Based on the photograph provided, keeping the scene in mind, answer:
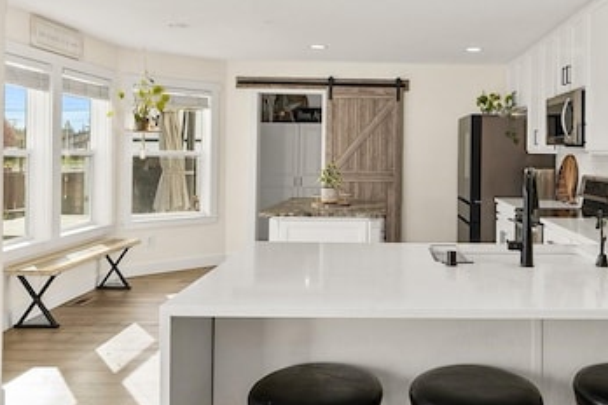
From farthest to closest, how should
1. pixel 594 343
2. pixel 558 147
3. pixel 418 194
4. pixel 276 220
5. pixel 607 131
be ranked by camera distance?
pixel 418 194 > pixel 276 220 > pixel 558 147 > pixel 607 131 > pixel 594 343

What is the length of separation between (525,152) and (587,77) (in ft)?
5.75

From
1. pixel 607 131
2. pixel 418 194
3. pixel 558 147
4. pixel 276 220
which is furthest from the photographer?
pixel 418 194

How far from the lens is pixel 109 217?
5848mm

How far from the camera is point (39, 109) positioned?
4.83 m

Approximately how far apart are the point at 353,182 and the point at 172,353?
4.64 meters

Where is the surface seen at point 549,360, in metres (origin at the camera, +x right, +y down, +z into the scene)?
(0.86, 0.56, 1.88)

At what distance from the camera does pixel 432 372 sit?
174cm

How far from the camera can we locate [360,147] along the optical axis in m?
6.15

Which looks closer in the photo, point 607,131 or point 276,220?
point 607,131

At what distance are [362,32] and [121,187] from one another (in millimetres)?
2994

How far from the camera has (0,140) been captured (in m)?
2.99

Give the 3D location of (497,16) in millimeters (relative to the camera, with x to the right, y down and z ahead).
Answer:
(1356, -1308, 3627)

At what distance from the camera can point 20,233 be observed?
15.7 ft

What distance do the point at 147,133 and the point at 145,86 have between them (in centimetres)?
67

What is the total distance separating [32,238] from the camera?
4.90 metres

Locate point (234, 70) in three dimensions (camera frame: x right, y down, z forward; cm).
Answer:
(-74, -149, 632)

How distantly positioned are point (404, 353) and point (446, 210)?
4381 mm

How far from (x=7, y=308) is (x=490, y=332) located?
3.78 m

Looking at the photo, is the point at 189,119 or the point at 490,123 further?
the point at 189,119

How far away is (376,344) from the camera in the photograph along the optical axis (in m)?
1.98

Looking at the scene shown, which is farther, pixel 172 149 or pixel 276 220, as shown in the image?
pixel 172 149

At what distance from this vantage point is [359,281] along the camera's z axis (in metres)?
1.85
